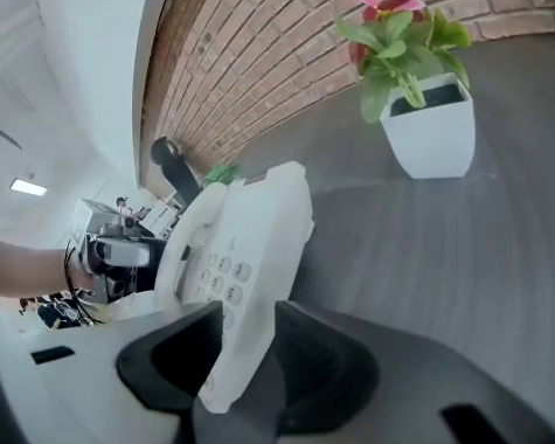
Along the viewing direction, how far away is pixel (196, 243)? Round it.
Close to 0.18 metres.
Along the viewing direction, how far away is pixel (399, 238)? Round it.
Close to 0.13 metres.
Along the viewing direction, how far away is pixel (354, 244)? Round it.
Close to 0.15 metres.
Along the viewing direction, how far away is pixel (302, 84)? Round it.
Close to 0.50 metres.
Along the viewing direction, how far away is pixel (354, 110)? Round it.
Close to 0.32 metres.
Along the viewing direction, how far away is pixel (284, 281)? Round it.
Close to 0.13 metres.
